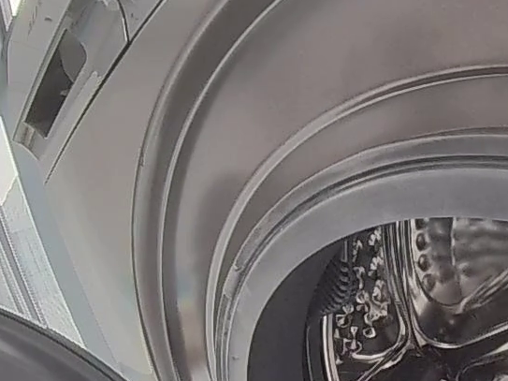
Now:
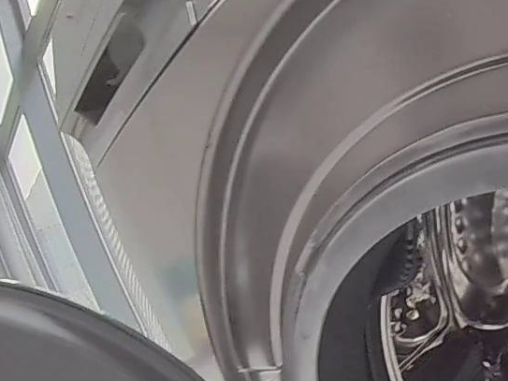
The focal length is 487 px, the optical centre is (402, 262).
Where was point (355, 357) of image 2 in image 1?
[292, 378]
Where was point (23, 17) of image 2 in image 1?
[4, 17]
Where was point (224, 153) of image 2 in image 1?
[159, 170]
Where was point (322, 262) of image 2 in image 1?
[246, 284]
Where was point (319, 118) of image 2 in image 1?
[245, 138]
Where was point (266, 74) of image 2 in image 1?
[195, 91]
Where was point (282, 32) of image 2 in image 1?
[209, 49]
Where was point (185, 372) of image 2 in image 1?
out of view
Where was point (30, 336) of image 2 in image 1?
out of view
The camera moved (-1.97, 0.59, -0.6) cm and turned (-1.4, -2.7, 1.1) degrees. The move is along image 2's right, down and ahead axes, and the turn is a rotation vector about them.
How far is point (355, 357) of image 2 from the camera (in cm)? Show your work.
In image 1: (292, 378)
Lens distortion: small
With the camera's turn undone = (292, 378) rotated by (1.4, 2.7, -1.1) degrees = (319, 366)
Disparity in x = 319 - 355 = -36 px
Pixels from centre = 319 - 402 = -83 px
Depth = (focal length × move right - pixels from centre × move ahead) / disparity = (487 × (-1.97) - (-83) × (-0.6)) / (-36) = (-959.39 - 49.8) / (-36) = -1009.19 / (-36) = 28.0 cm
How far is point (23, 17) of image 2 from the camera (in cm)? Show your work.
In image 1: (4, 17)
Lens distortion: too large to triangulate
Depth by eye ≈ 212.5 cm
